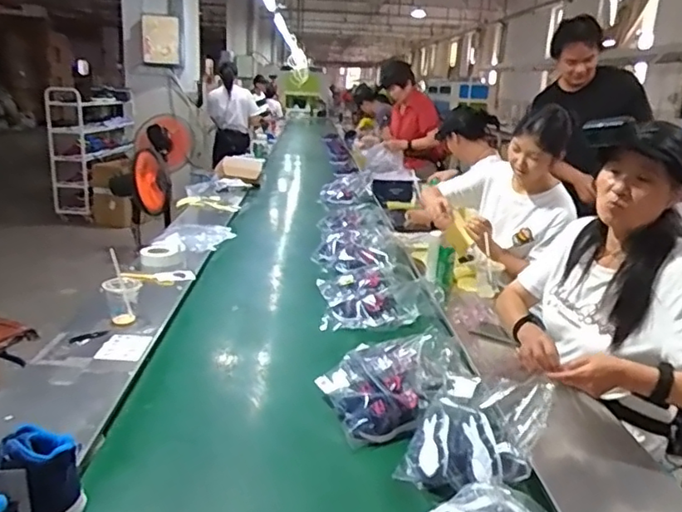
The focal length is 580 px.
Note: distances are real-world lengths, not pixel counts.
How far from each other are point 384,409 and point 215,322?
717mm

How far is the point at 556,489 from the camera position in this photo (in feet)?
3.916

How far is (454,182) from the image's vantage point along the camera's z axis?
2171 millimetres

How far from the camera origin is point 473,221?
2053 mm

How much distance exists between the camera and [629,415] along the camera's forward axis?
1271 mm

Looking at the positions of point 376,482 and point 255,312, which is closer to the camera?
point 376,482

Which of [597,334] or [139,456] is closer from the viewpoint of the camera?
[139,456]

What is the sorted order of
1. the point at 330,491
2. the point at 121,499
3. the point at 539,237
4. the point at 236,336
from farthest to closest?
the point at 539,237
the point at 236,336
the point at 330,491
the point at 121,499

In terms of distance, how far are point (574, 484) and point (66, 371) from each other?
111.0 centimetres

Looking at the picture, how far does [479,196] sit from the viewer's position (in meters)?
2.135

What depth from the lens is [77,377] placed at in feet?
4.118

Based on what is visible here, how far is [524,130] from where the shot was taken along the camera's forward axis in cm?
183.2

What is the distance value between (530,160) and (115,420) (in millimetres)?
1445

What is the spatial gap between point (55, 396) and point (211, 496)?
0.402m

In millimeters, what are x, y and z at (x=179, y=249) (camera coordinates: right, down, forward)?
(-611, -24, 2183)

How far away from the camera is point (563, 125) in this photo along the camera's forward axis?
1852 mm

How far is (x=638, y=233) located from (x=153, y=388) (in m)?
1.129

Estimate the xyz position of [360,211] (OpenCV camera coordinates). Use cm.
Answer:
(9.7, -21.6, 280.5)

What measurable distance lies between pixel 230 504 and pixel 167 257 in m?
1.187

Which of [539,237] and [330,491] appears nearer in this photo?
[330,491]

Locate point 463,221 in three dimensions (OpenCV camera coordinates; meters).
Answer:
(0.447, -0.126, 2.107)

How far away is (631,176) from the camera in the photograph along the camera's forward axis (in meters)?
1.169

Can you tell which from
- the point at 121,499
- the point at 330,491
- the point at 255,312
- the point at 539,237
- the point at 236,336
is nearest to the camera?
the point at 121,499
